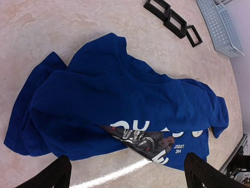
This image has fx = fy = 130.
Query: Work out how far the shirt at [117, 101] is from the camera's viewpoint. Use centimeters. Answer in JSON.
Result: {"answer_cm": 18.2}
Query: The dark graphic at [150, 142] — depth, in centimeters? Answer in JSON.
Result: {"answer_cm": 22.2}
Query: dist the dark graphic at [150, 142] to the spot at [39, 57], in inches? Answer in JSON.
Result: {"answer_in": 9.2}
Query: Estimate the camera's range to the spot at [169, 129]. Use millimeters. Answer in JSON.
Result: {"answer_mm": 218}
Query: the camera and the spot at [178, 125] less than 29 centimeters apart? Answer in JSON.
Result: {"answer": true}
